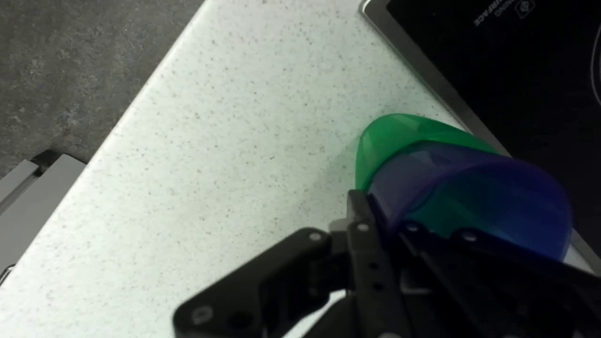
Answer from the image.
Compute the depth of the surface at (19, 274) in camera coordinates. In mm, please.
Approx. 251 mm.
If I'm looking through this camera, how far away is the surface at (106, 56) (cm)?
Approx. 101.7 cm.
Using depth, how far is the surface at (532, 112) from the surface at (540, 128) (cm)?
Approx. 1.7 cm.
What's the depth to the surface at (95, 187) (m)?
Approx. 0.230 m.
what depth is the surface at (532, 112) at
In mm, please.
Approx. 251 mm.
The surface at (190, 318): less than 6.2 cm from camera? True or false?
False.
